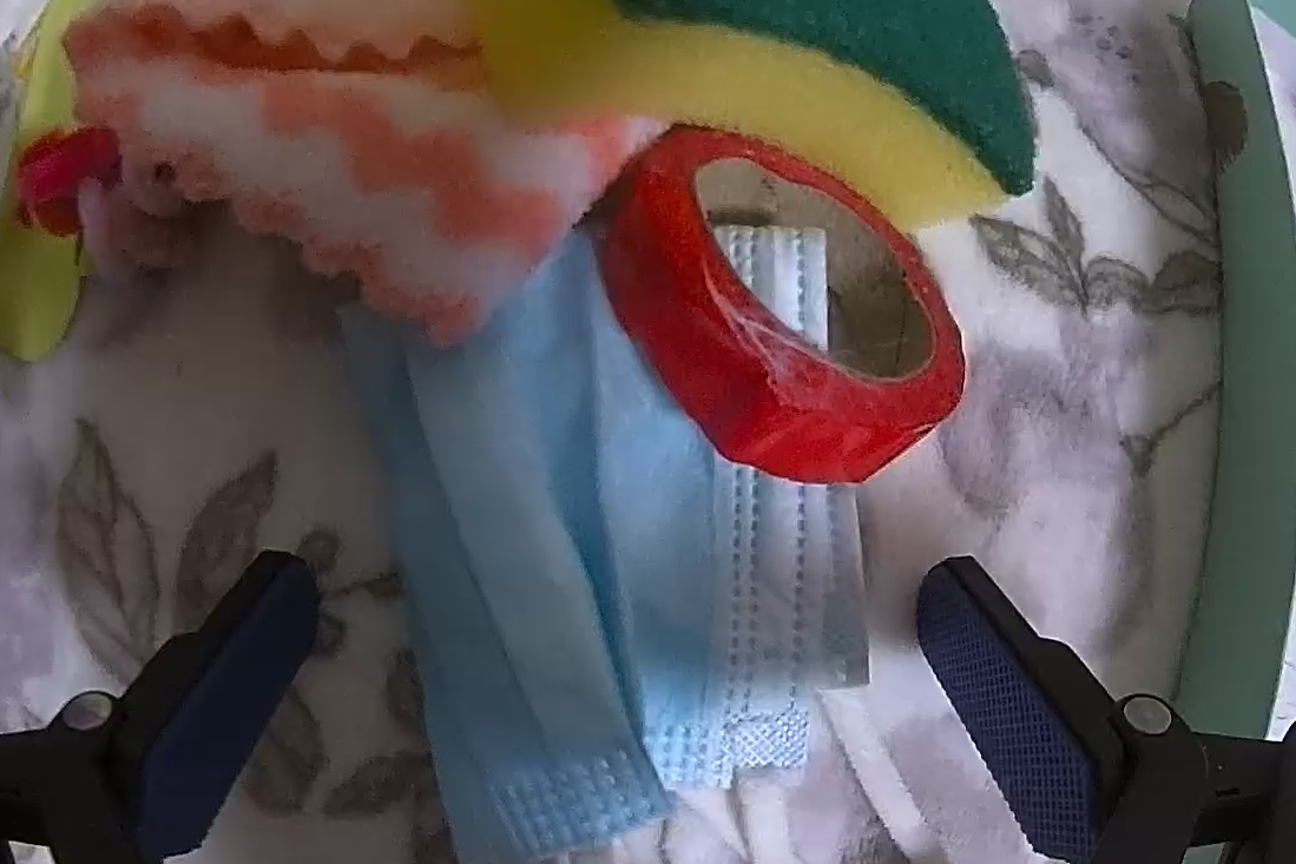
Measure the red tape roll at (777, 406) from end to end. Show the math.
Real span: about 5.4 cm
Opposite edges: (649, 147), (901, 451)
Span in pixels = sqrt((901 - 649)^2 + (451 - 147)^2) = 395 px
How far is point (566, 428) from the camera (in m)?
0.093
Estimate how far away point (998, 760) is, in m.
0.075
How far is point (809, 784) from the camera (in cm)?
9.9
